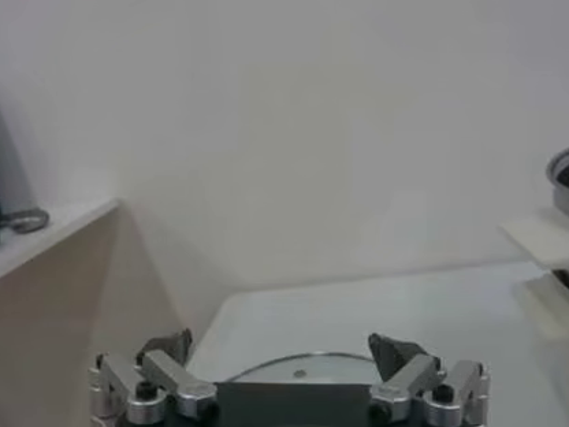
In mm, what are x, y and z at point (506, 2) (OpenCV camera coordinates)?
(288, -273, 602)

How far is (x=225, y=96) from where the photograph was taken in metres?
0.699

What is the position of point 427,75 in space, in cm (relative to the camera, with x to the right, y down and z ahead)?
(19.9, -19.1, 64.2)

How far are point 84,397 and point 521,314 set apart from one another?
854 millimetres

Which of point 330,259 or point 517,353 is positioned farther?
point 330,259

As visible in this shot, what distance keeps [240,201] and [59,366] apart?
1.822 feet

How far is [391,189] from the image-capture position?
691 mm

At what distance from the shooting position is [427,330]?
557 mm

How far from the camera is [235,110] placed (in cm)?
70.2

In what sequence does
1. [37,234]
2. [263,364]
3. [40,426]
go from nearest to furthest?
[263,364]
[37,234]
[40,426]

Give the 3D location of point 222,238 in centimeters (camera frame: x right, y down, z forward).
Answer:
(-10.7, 4.3, 76.5)

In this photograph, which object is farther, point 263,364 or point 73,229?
point 73,229

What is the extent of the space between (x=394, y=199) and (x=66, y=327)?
687 mm

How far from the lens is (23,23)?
2.377 ft

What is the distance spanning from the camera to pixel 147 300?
829 mm

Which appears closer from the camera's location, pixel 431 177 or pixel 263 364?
pixel 263 364

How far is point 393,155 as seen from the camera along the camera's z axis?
67.8cm

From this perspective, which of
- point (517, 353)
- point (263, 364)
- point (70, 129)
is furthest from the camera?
point (70, 129)

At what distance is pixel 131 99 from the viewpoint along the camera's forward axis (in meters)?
0.726

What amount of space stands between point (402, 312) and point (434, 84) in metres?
0.319

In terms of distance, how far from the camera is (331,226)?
28.46 inches

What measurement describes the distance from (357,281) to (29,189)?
24.10 inches

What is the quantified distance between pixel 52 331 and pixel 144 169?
42.1cm
